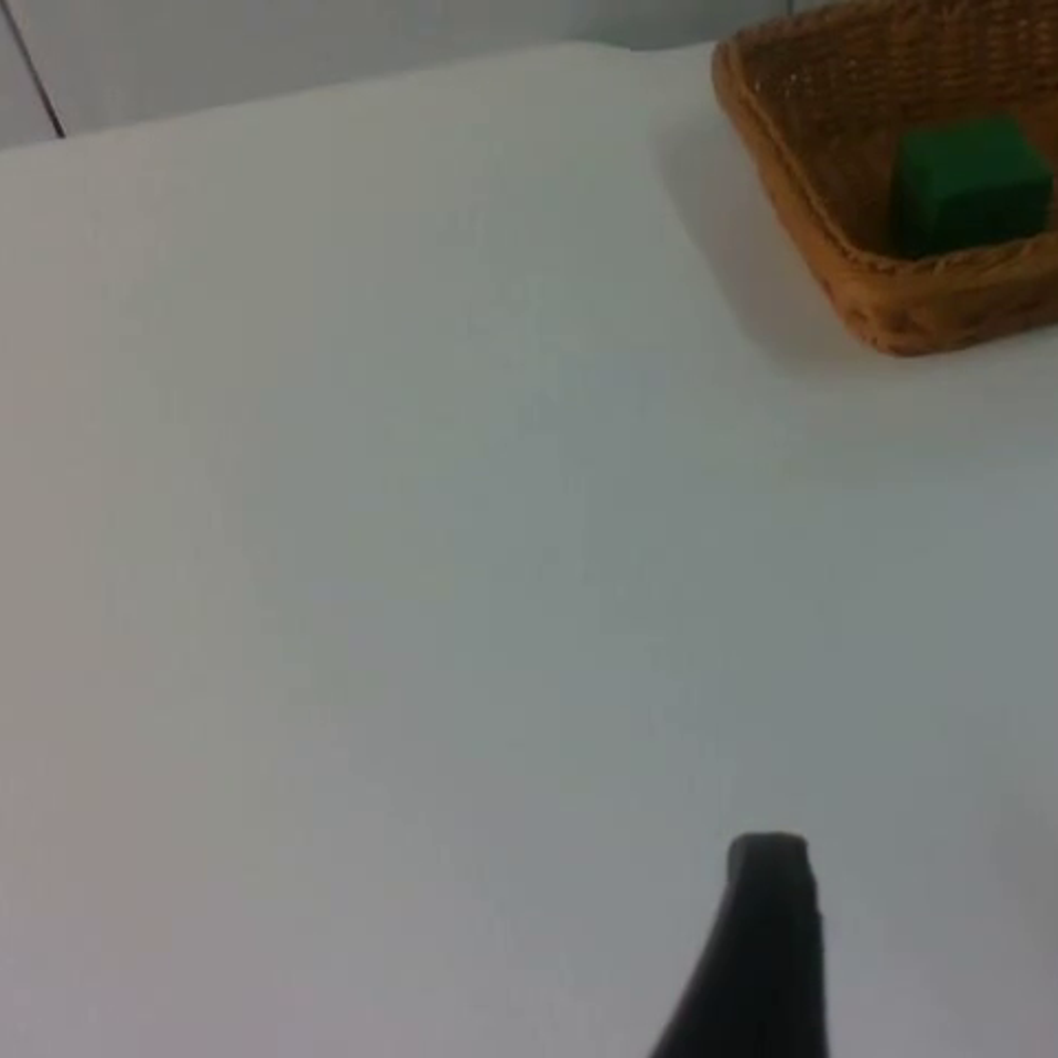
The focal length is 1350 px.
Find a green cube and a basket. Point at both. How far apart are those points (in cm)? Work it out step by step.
Green cube: at (970, 186), depth ≈ 54.6 cm
Basket: at (821, 89), depth ≈ 63.9 cm
Offset in the image plane ≈ 8.7 cm
Depth offset = 63.9 − 54.6 = 9.3 cm
Straight-line distance = √(offset in the image plane² + depth offset²) = √(8.7² + 9.3²) = 12.7 cm
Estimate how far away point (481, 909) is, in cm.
41.9
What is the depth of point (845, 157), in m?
0.646
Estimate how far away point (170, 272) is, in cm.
62.0
